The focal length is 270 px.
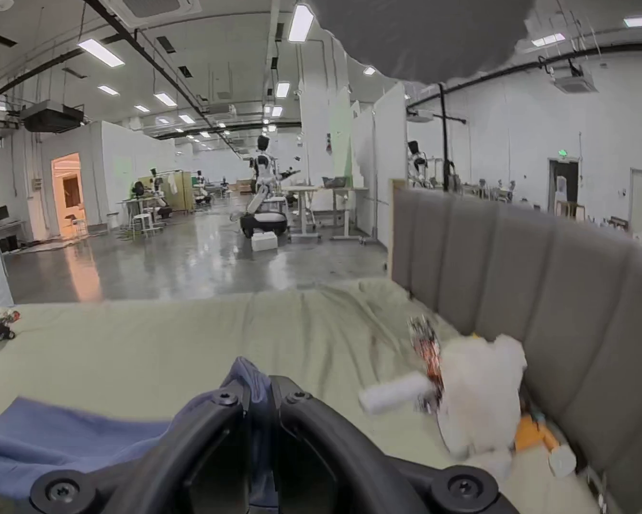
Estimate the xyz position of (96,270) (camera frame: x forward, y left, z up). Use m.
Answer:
(2.724, 2.914, -0.174)

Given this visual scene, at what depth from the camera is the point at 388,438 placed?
0.38 meters

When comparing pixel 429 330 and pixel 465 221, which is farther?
pixel 429 330

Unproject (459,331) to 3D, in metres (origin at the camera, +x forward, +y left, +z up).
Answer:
(0.652, -0.372, -0.188)

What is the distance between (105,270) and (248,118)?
237.29 inches

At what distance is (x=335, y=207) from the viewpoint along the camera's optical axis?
15.195 feet

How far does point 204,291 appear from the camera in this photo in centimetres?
217.4

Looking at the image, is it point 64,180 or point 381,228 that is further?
point 64,180

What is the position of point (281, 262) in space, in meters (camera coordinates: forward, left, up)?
(2.935, 0.429, -0.057)

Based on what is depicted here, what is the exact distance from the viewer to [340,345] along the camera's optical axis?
2.106 feet

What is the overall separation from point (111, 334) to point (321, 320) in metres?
0.64

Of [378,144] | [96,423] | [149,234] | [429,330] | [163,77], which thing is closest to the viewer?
[96,423]

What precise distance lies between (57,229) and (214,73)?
6.34 metres

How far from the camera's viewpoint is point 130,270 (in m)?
2.71

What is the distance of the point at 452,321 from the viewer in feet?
2.25

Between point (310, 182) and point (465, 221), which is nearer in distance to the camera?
point (465, 221)

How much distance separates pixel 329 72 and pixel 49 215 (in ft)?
26.20

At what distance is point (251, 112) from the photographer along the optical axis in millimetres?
6983

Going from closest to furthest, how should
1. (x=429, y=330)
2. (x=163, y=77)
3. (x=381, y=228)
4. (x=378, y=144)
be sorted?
(x=429, y=330) < (x=378, y=144) < (x=381, y=228) < (x=163, y=77)

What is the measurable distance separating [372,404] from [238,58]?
8352 mm

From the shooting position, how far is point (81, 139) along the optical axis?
4.60 meters

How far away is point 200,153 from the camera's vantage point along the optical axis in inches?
256.64

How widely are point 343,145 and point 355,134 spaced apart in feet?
1.02
